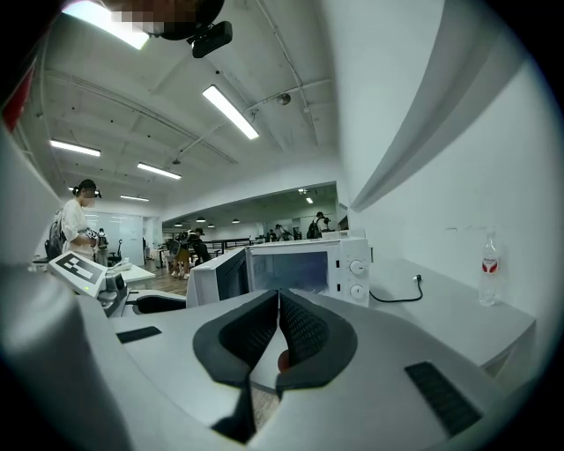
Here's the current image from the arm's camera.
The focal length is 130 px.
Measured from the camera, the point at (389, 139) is 0.54 metres away.
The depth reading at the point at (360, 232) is 2.04 metres.
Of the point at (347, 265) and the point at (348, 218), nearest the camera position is the point at (347, 265).
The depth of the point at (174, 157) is 3.09 metres.
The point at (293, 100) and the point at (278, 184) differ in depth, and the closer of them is the point at (293, 100).
